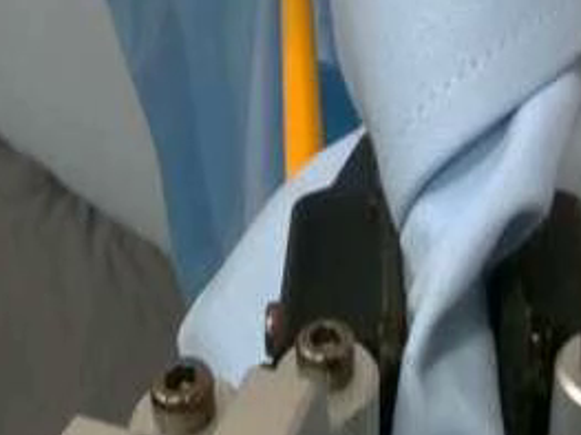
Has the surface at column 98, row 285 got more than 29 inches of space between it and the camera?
yes

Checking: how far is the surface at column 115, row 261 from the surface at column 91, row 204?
Around 4.3 inches.

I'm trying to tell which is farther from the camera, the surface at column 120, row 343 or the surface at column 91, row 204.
The surface at column 91, row 204 is more distant.

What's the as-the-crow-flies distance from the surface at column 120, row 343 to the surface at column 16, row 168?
It's about 12.7 inches.

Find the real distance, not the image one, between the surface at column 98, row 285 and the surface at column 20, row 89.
Around 10.5 inches.

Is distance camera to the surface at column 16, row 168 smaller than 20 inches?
no

